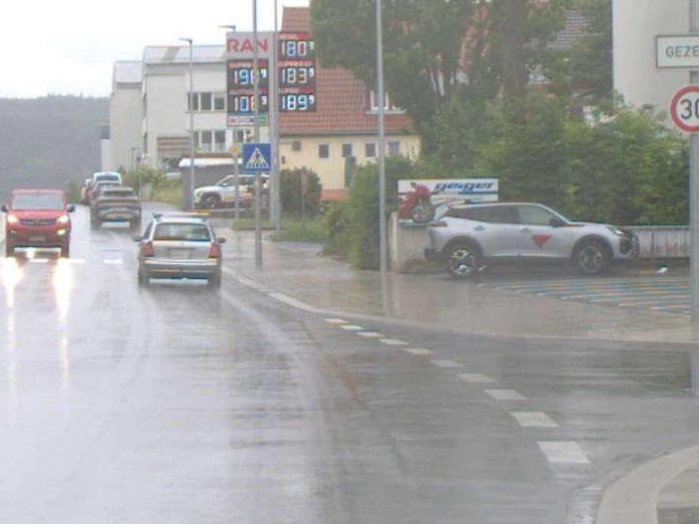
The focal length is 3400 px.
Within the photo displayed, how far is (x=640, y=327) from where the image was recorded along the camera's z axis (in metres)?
42.2

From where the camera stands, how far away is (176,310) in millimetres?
68784

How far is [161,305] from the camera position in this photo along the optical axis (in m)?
68.9

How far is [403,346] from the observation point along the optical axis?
42.5m

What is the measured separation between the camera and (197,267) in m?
68.7

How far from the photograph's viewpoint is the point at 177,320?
68.8m
